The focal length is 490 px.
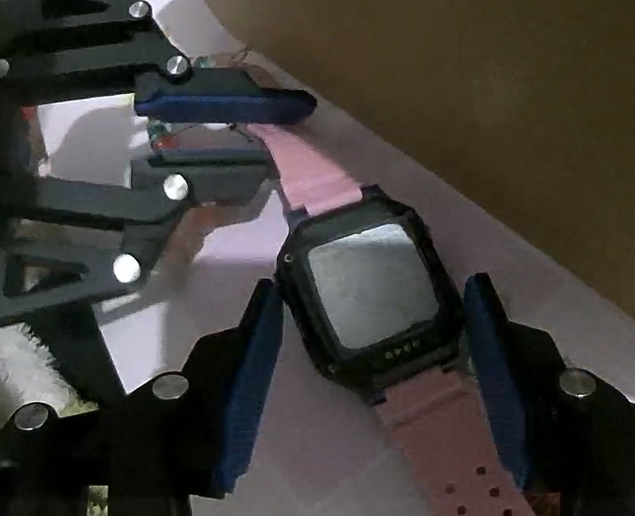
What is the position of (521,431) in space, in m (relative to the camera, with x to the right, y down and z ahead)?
(0.034, 0.032, 0.077)

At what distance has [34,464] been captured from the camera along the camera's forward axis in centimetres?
6.8

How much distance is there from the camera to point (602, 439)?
0.211ft

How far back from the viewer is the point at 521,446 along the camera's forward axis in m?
0.076

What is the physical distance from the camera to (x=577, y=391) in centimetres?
7.5

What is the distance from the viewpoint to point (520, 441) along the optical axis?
7.7cm

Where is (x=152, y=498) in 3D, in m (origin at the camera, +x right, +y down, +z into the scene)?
(-0.024, 0.035, 0.062)

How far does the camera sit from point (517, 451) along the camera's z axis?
77 millimetres

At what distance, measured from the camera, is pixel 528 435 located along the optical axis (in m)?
0.075

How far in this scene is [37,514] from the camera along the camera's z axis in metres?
0.060

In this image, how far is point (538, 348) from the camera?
3.54 inches
